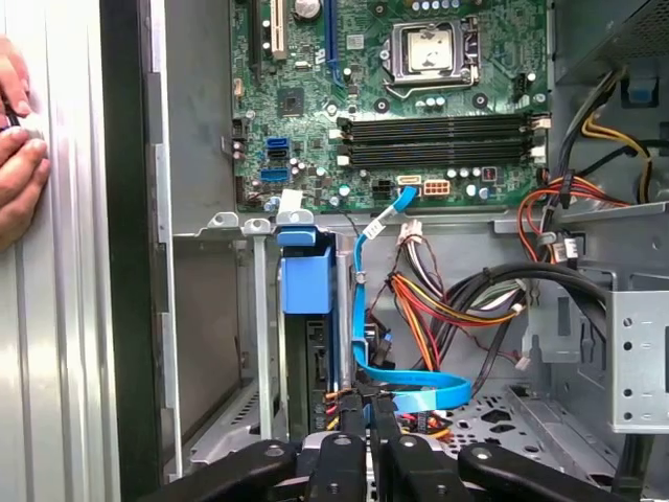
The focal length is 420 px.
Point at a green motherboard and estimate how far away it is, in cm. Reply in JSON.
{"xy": [366, 98], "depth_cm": 32.8}
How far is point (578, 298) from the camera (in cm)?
23.3
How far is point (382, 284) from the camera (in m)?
0.34
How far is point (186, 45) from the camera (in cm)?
26.4
